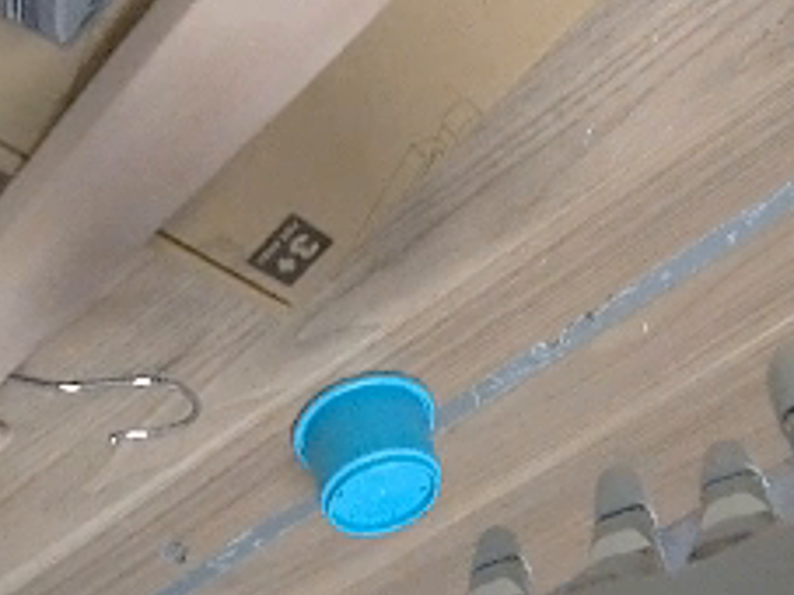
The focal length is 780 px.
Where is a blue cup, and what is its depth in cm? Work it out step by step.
Pixel: (369, 421)
Edges: (358, 375), (374, 535)
Size in the image = √((374 − 358)² + (535 − 375)²) = 161 px
Actual size ≈ 7.5 cm
Depth = focal length × actual size / size in the image = 780 × 7.5 / 161 = 36.3 cm
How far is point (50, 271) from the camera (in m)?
0.22
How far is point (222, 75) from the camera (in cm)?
18.5
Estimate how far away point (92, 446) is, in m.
0.36
